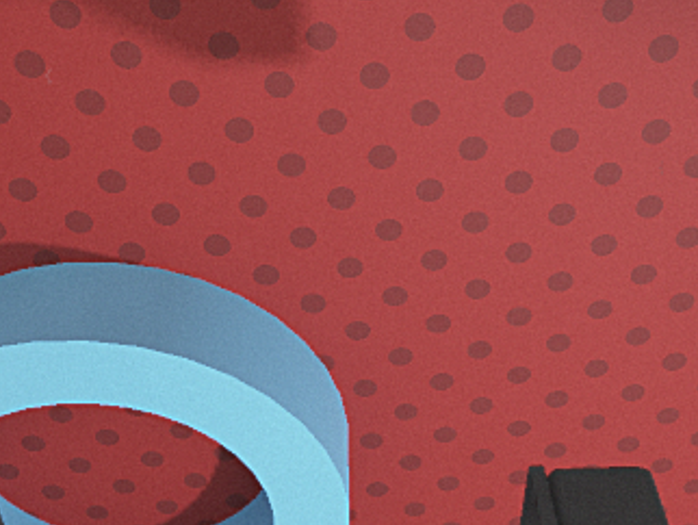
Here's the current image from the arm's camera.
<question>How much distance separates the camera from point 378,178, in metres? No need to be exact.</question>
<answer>0.19 metres.</answer>
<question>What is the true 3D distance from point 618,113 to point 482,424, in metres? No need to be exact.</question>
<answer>Somewhere around 0.09 metres.</answer>
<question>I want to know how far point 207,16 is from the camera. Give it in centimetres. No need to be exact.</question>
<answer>Estimated at 17 centimetres.</answer>
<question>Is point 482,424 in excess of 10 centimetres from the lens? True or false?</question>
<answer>True</answer>
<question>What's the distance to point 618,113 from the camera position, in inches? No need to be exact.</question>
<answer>Roughly 7 inches.</answer>
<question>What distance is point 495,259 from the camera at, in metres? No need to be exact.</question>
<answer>It's roughly 0.20 metres from the lens.</answer>
